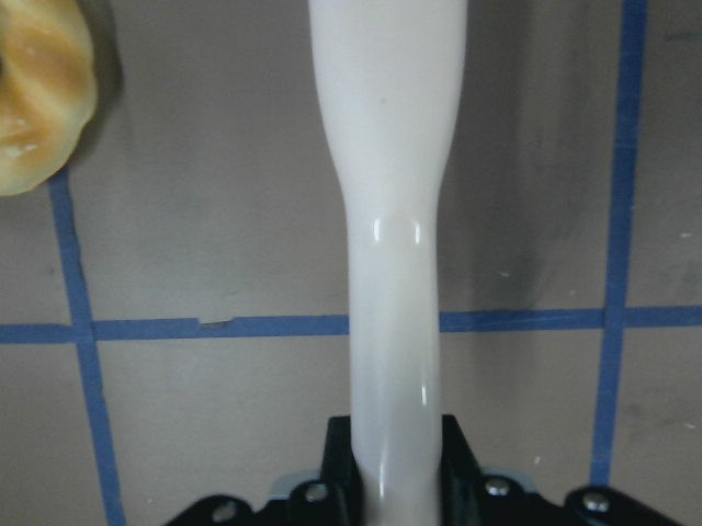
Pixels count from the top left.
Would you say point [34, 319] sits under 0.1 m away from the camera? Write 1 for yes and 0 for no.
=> 0
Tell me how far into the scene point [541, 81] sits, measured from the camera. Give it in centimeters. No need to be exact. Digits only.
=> 21
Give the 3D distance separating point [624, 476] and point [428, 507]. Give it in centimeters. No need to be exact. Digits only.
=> 17
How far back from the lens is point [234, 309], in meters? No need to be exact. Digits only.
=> 0.23
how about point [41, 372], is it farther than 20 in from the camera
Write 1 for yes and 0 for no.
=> 0
